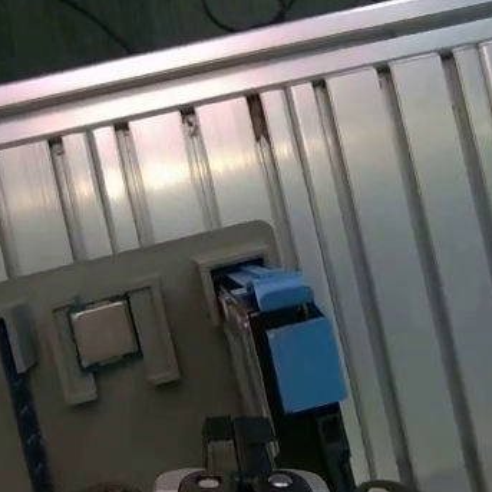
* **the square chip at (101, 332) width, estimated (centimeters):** 3
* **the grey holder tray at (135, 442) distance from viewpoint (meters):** 0.32
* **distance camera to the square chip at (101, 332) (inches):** 12
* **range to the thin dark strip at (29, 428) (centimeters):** 31
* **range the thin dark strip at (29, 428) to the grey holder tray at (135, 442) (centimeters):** 6
